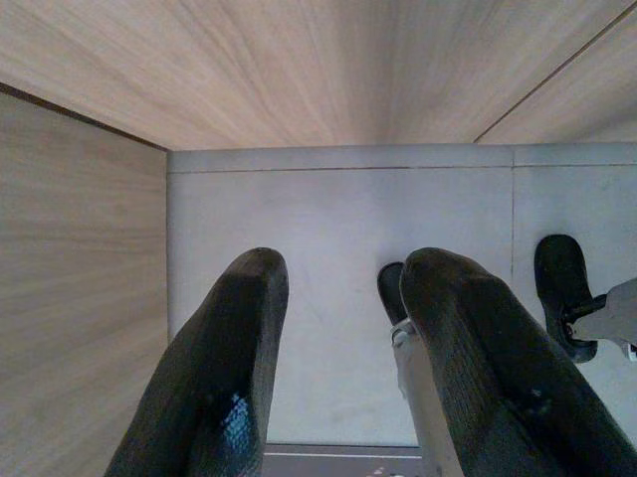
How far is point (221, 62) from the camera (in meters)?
0.323

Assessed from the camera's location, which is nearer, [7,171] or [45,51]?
[45,51]

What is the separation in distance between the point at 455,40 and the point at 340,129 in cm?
27.1

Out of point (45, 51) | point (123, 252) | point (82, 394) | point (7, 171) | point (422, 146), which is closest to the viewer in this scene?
point (45, 51)

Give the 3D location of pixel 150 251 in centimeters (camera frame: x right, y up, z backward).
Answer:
(-27.6, -2.5, -64.7)

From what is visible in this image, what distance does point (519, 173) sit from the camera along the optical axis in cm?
65.4

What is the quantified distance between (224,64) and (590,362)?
0.728m

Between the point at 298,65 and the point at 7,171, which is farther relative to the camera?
the point at 7,171

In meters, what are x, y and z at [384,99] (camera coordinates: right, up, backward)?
(0.066, 0.144, -0.423)

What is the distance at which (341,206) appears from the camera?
0.683m

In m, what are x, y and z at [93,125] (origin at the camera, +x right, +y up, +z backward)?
(-0.287, 0.139, -0.502)

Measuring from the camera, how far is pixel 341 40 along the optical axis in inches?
11.24

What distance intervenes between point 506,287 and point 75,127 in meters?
0.531

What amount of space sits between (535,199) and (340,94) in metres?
0.421

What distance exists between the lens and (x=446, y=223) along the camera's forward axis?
669 mm

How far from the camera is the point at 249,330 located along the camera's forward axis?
2.54 inches

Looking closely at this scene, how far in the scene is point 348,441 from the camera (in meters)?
0.703

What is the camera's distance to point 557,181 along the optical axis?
0.650 metres

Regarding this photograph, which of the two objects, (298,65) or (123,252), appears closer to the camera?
(298,65)

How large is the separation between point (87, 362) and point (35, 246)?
168 mm

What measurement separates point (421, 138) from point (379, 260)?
210 millimetres

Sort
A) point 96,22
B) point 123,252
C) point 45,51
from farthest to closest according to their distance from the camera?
1. point 123,252
2. point 45,51
3. point 96,22

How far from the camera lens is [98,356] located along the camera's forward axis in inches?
20.54
